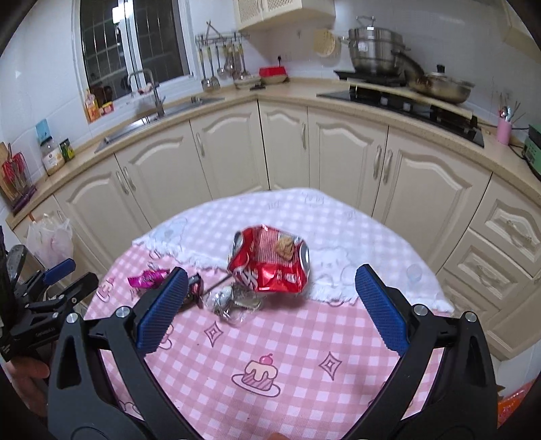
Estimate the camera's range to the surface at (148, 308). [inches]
2.7 inches
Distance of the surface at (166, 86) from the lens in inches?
48.9 inches
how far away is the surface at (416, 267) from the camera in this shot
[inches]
9.7 inches
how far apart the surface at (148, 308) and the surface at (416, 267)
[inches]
12.7 inches
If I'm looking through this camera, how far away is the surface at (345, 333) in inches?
7.9 inches
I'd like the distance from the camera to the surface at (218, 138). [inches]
43.8 inches
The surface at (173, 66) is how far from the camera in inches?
48.5 inches
